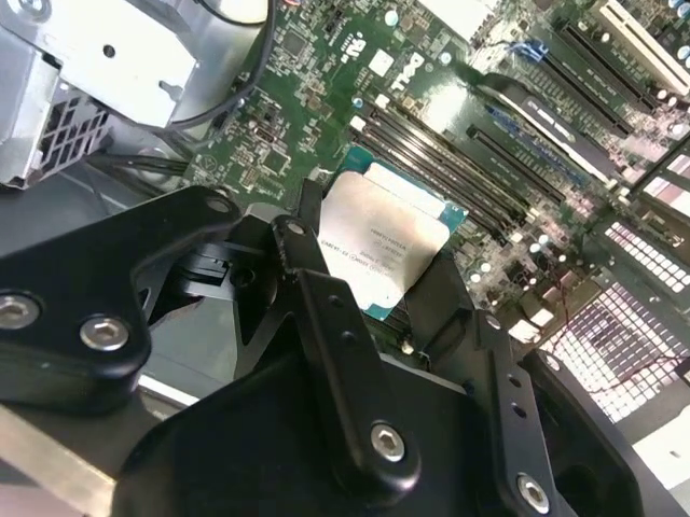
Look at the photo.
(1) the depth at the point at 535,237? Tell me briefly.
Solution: The range from the camera to the point at 535,237 is 343mm.
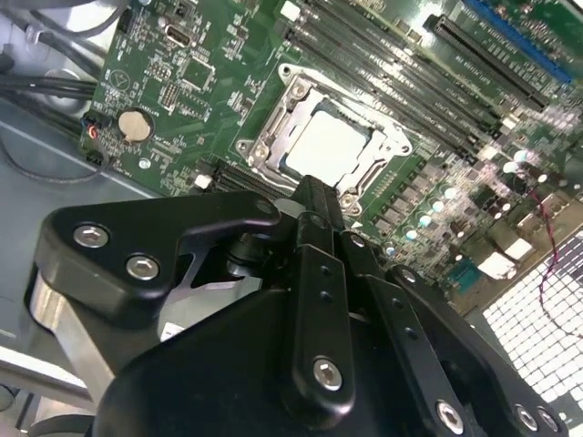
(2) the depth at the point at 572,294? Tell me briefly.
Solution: The range from the camera to the point at 572,294 is 221mm.
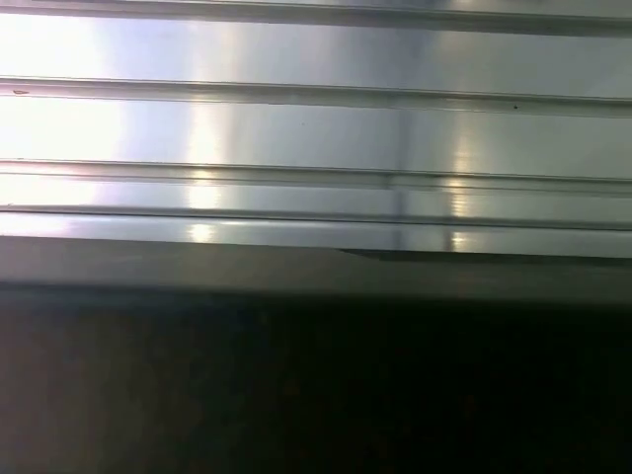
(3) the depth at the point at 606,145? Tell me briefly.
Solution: The range from the camera to the point at 606,145 is 197mm.
